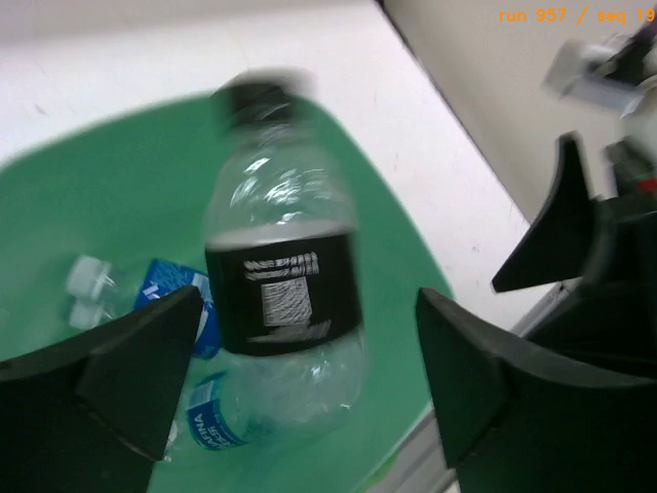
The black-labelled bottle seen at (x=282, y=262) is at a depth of 0.144 metres.
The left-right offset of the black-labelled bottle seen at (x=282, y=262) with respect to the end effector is 0.008 metres left.
